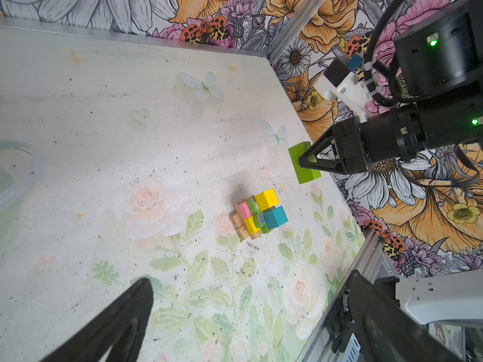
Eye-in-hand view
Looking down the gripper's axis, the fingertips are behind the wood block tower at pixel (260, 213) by 25.6 cm.
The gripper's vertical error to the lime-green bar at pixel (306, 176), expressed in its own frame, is 6.8 cm down.
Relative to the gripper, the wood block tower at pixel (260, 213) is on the right.
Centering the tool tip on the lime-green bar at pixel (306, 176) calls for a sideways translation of 9.2 cm to the right.
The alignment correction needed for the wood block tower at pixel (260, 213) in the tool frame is 1.9 cm to the right and 15.0 cm down.
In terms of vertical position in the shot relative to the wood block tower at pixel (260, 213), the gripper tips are further down.
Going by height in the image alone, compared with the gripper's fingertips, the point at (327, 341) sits lower.
